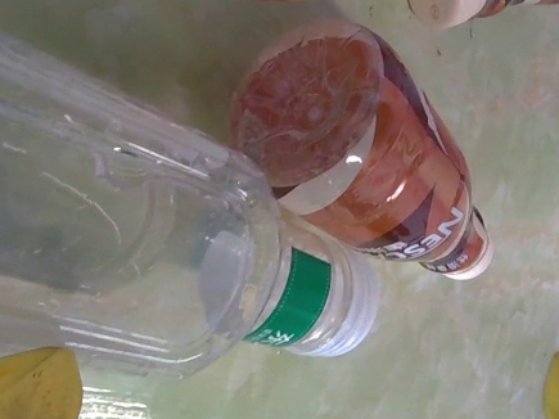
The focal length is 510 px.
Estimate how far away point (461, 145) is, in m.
0.278
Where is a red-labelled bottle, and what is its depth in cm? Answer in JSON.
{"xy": [355, 153], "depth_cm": 13.4}
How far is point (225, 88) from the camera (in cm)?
17.3
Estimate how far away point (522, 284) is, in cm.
36.2
